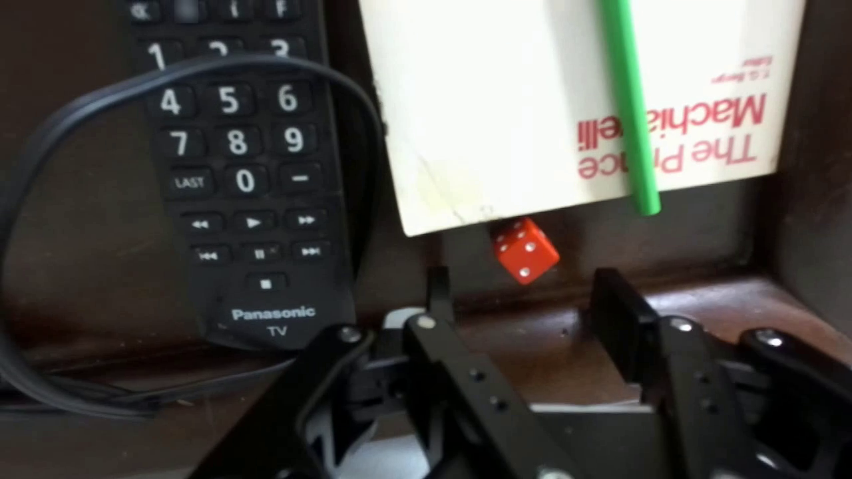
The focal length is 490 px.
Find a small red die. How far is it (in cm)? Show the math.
Position in the image: (526, 251)
Edge pixels: (504, 225), (543, 274)
Size in the image = √((543 - 504)² + (274 - 225)²) = 63 px
Real size ≈ 2.1 cm
Distance = focal length × real size / size in the image = 490 × 2.1 / 63 = 16.3 cm
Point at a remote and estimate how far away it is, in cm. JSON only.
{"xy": [253, 200], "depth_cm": 13.7}
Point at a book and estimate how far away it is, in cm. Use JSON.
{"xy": [492, 127], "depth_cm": 15.2}
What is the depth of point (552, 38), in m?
0.143
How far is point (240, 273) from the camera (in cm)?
14.6
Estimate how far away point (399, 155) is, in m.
0.152
